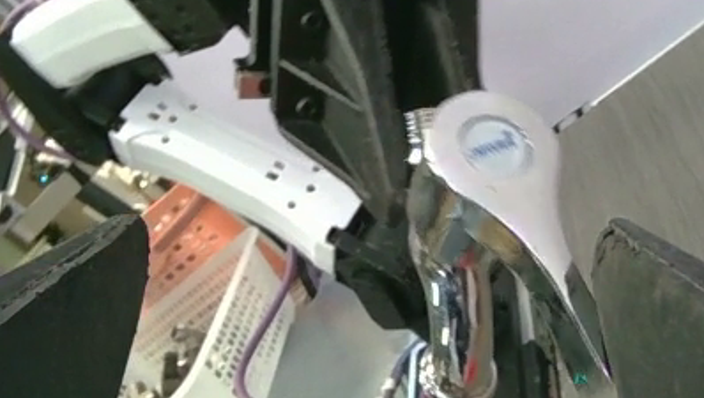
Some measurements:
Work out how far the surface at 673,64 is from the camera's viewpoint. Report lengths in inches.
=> That's 26.0 inches.
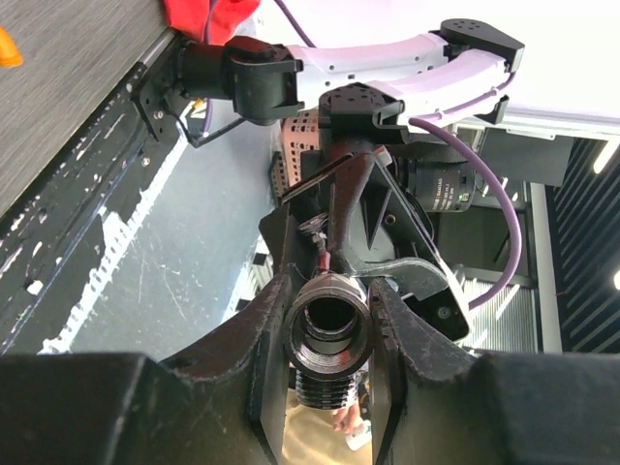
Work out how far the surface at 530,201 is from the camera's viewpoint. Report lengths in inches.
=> That's 172.1 inches.
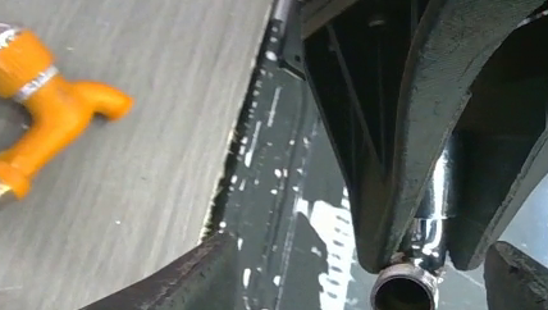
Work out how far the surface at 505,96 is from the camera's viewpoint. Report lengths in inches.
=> That's 6.3 inches.
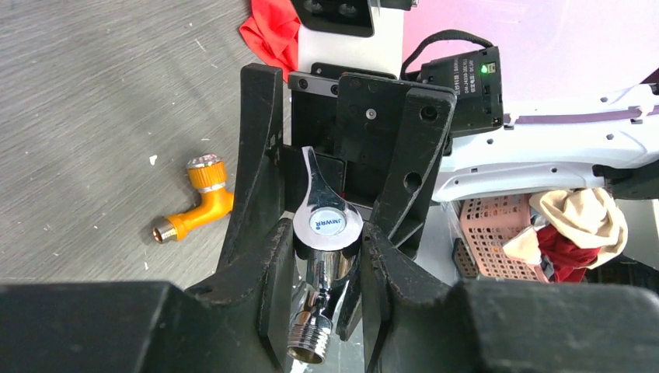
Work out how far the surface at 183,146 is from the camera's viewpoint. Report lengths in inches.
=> That's 14.4 inches.
